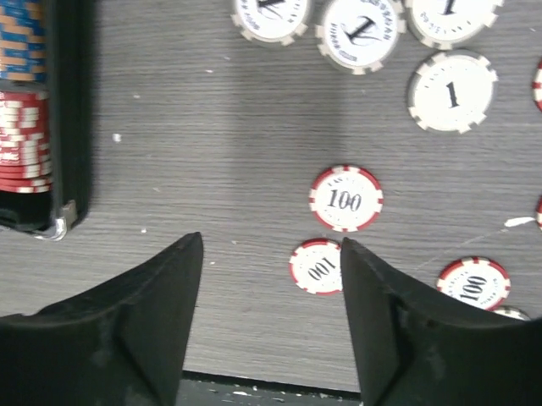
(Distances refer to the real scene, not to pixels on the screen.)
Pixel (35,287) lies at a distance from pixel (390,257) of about 26.4 cm.
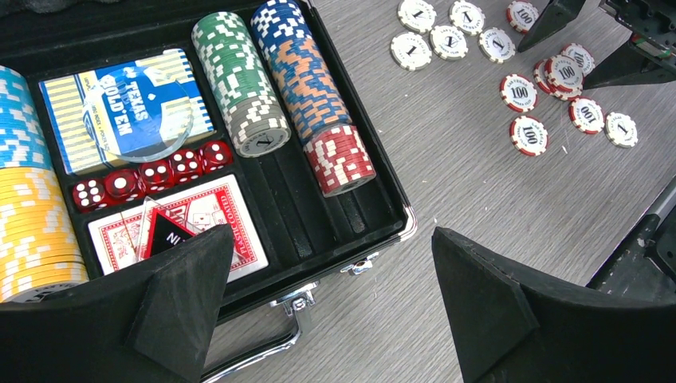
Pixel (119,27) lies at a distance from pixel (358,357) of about 27.5 cm.
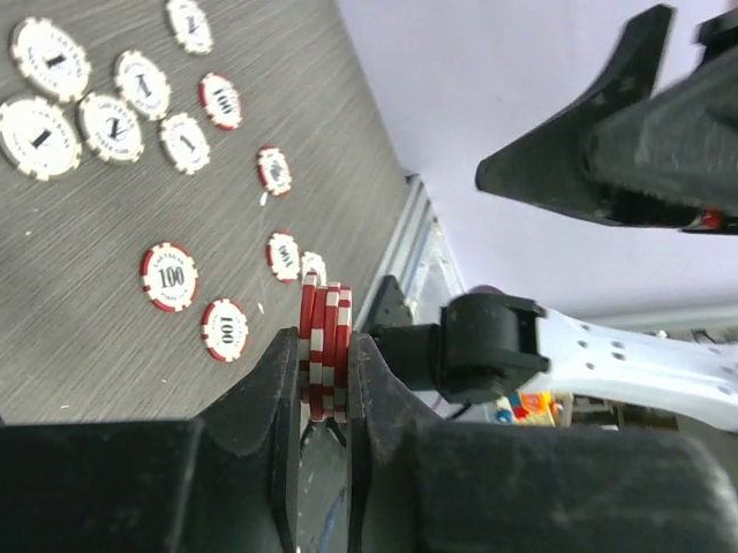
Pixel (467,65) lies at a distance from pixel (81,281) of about 49.8 cm.
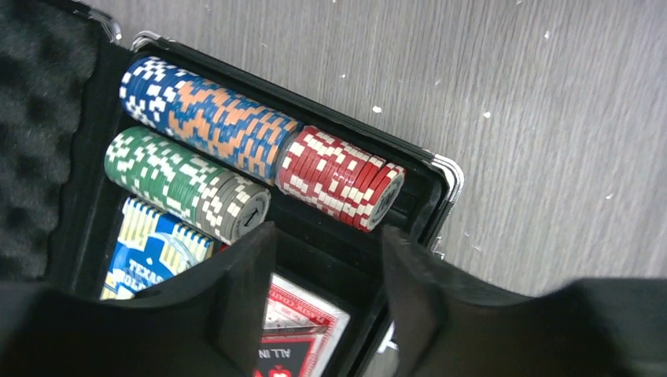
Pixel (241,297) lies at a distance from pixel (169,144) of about 14.9 cm.
